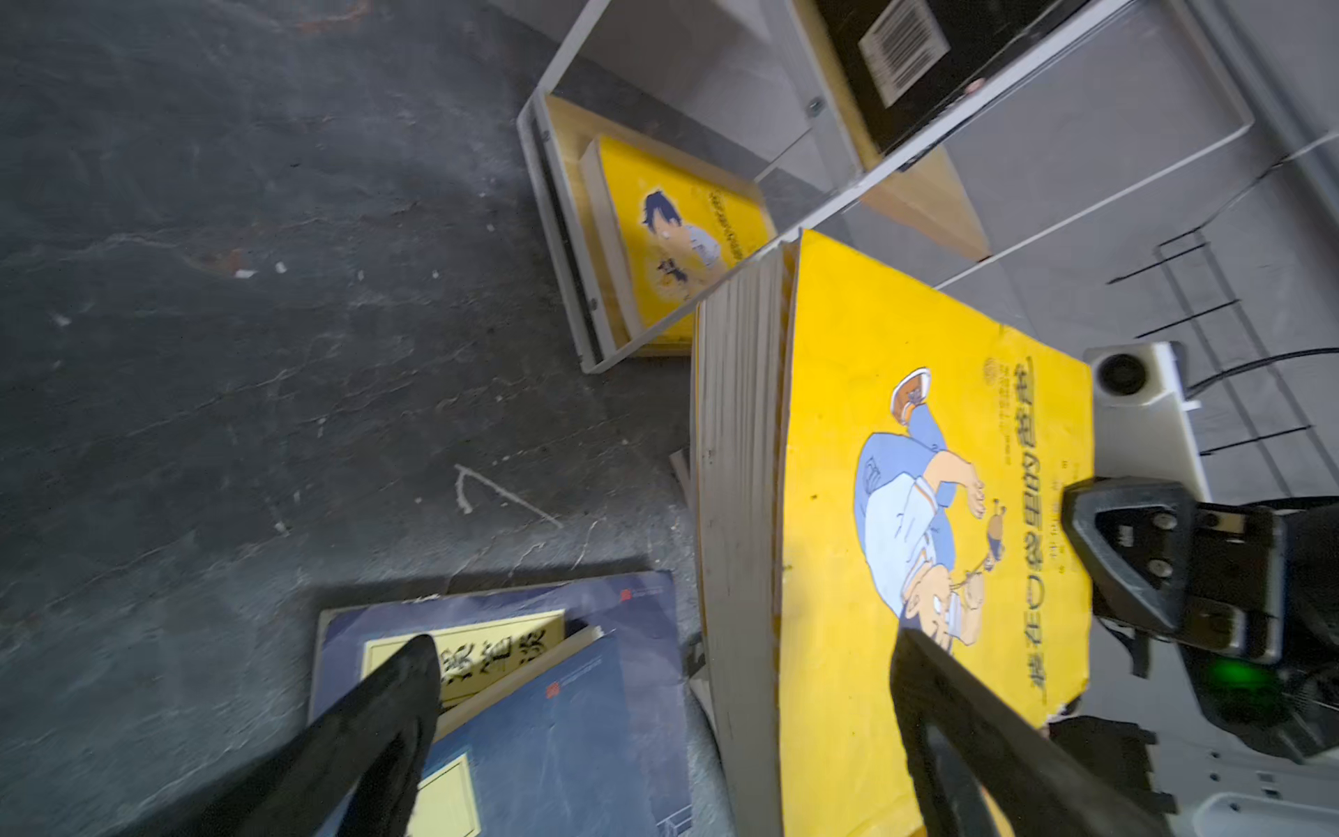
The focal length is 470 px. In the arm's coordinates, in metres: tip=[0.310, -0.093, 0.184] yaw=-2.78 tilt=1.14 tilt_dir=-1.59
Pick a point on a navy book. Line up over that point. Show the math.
Navy book: at (495, 629)
Where the gripper would land: (422, 686)
Offset right in the image ≈ 0.023 m
Offset up in the image ≈ 0.022 m
Image right, in the arm's axes = (cos(yaw), sin(yaw)) = (cos(-2.78), sin(-2.78)) = (-0.935, -0.354)
Image up, in the arm's axes = (-sin(yaw), cos(yaw)) = (0.354, -0.935)
Move = offset right * image right + offset up * image up = 0.023 * (-0.935, -0.354) + 0.022 * (0.354, -0.935) = (-0.014, -0.029) m
New position = tip + move = (0.310, -0.093) + (-0.014, -0.029) = (0.296, -0.122) m
Length of the move = sqrt((-0.014)^2 + (-0.029)^2) = 0.032 m
Lined up already (within 0.02 m)? 0.032 >= 0.02, so no
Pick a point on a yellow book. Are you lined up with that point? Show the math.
Yellow book: at (895, 425)
Where the gripper would land: (422, 686)
Offset right in the image ≈ 0.061 m
Offset up in the image ≈ 0.058 m
Image right, in the arm's axes = (cos(yaw), sin(yaw)) = (cos(-2.78), sin(-2.78)) = (-0.935, -0.354)
Image up, in the arm's axes = (-sin(yaw), cos(yaw)) = (0.354, -0.935)
Move = offset right * image right + offset up * image up = 0.061 * (-0.935, -0.354) + 0.058 * (0.354, -0.935) = (-0.037, -0.076) m
New position = tip + move = (0.310, -0.093) + (-0.037, -0.076) = (0.273, -0.169) m
Length of the move = sqrt((-0.037)^2 + (-0.076)^2) = 0.085 m
Lined up (within 0.02 m)? 0.085 >= 0.02, so no
